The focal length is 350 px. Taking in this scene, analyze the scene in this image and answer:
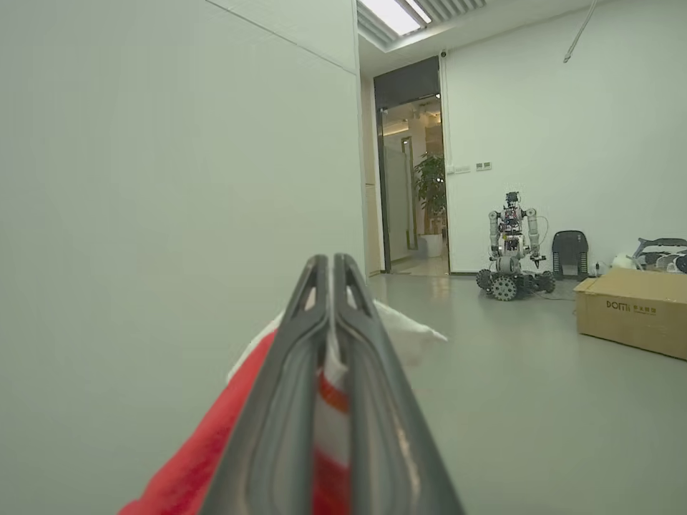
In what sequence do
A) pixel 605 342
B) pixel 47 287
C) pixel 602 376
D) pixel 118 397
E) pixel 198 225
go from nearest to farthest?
pixel 47 287 → pixel 118 397 → pixel 198 225 → pixel 602 376 → pixel 605 342

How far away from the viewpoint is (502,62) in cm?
315.3

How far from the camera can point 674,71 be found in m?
2.538

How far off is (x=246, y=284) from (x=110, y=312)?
0.961 feet

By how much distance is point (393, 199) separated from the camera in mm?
4299

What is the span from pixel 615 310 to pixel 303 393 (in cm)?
233.2

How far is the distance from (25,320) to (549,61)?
3760mm

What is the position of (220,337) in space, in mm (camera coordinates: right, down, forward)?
(-268, 175, 746)

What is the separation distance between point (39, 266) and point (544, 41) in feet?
12.355

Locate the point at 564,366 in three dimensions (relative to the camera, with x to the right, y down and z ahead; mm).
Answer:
(1065, 527, 1748)

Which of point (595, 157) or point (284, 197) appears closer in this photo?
point (284, 197)

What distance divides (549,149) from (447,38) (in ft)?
4.464

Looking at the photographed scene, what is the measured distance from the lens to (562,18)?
286.3 cm

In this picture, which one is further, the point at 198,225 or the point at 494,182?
the point at 494,182

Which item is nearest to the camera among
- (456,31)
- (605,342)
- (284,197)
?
(284,197)

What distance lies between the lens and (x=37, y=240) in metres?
0.483

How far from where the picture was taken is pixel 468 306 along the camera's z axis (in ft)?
9.357

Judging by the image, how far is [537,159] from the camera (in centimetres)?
313.1

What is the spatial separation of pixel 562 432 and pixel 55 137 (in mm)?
1652

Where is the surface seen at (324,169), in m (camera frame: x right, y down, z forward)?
(-0.056, -0.261, 1.025)

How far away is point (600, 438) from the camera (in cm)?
121.5

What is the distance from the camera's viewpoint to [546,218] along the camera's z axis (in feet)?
10.414

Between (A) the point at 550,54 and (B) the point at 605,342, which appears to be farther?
(A) the point at 550,54
